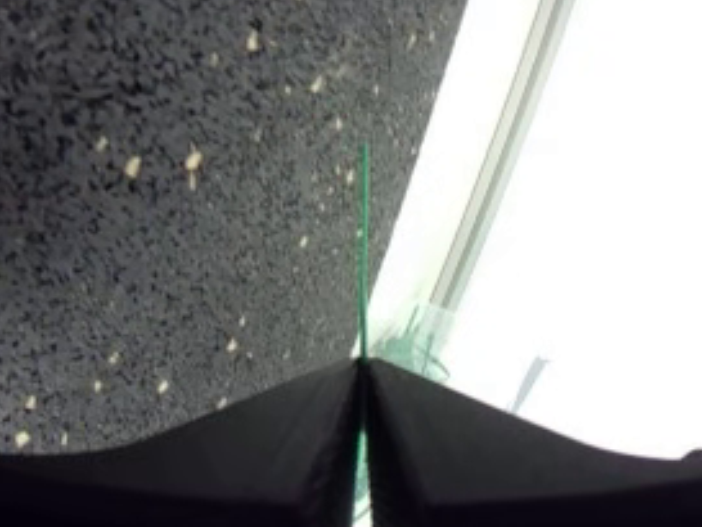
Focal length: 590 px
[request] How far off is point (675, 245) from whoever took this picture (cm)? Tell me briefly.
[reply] I'd estimate 64.0 cm.
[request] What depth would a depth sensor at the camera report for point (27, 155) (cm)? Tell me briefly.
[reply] Estimated at 9.1 cm.
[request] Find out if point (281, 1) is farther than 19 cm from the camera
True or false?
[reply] false
